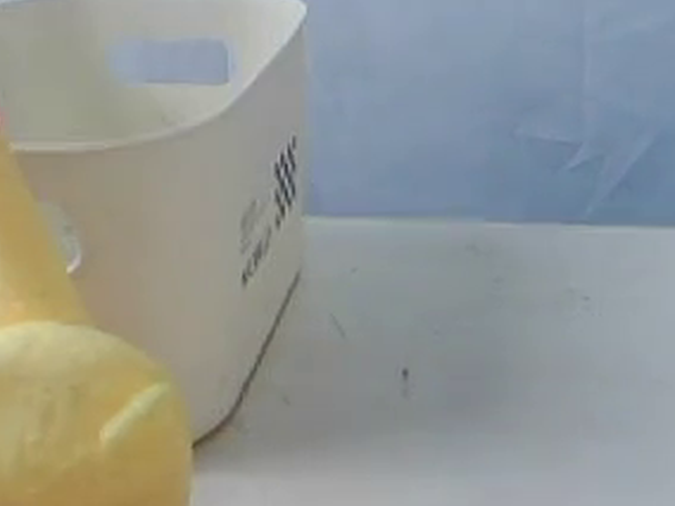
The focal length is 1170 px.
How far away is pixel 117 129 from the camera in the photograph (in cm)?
67.6

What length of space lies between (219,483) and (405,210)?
0.41m

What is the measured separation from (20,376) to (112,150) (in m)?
0.12

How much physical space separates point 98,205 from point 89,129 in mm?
257

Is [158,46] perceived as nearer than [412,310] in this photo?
No

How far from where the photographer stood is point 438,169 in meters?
0.83

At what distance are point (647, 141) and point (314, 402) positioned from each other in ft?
1.20

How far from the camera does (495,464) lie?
48.0cm

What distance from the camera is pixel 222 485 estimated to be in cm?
47.3

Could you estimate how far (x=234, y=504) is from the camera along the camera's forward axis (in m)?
0.46

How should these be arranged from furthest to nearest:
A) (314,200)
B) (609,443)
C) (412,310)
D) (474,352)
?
(314,200) → (412,310) → (474,352) → (609,443)

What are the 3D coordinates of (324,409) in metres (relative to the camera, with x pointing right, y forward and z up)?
(-0.006, 0.522, -0.070)

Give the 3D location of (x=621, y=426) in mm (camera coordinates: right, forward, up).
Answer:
(122, 502, -75)

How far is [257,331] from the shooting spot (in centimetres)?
54.7

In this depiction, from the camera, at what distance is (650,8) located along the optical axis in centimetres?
74.7

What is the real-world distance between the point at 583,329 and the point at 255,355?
6.50 inches

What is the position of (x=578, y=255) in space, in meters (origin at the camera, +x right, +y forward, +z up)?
(0.135, 0.658, -0.002)

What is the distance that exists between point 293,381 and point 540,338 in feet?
0.41

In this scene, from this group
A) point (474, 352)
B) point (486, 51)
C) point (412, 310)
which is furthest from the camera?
point (486, 51)

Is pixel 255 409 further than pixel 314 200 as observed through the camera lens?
No

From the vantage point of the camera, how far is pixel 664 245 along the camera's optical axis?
0.66 meters

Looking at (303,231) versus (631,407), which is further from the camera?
(303,231)

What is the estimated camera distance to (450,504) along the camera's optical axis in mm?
457
